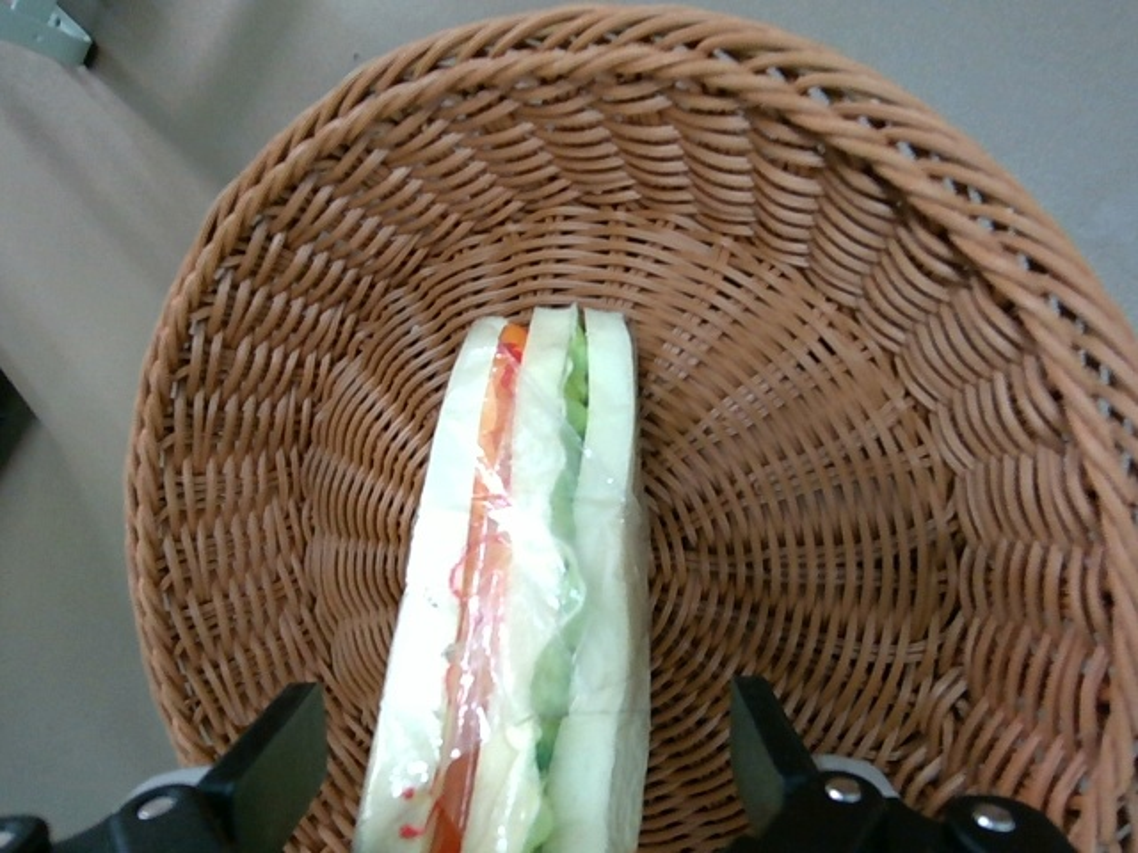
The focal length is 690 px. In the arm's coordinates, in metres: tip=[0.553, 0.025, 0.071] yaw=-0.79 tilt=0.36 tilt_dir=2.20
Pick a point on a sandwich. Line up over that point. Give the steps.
Sandwich: pixel (520, 622)
Going straight down, the gripper lands at: (523, 657)
Gap right in the image ≈ 0.010 m
Gap up in the image ≈ 0.018 m
Image right, in the arm's axes = (cos(yaw), sin(yaw)) = (cos(-0.79), sin(-0.79)) = (0.704, -0.710)
Image up, in the arm's axes = (-sin(yaw), cos(yaw)) = (0.710, 0.704)
Move = gap right * image right + gap up * image up = 0.010 * (0.704, -0.710) + 0.018 * (0.710, 0.704) = (0.020, 0.006) m
Target = tip + move = (0.553, 0.025) + (0.020, 0.006) = (0.573, 0.031) m
Length of the move = sqrt(0.020^2 + 0.006^2) = 0.021 m
Already lined up (within 0.02 m)? 0.021 >= 0.02, so no
